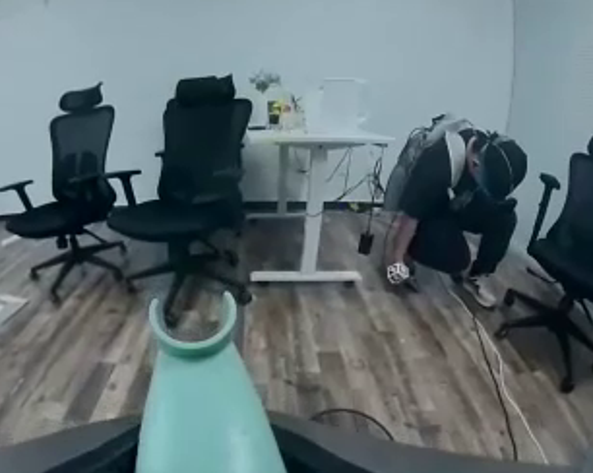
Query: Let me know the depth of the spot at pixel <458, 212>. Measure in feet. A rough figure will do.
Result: 5 ft from the camera.
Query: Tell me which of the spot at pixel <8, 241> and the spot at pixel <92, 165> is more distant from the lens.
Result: That would be the spot at pixel <8, 241>.
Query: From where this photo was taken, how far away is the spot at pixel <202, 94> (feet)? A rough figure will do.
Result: It's about 5 ft away.
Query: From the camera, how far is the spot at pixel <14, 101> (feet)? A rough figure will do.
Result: About 6 ft.
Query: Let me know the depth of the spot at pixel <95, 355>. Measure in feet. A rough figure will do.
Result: Close to 3 ft.
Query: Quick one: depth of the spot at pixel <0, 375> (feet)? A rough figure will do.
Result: About 2 ft from the camera.
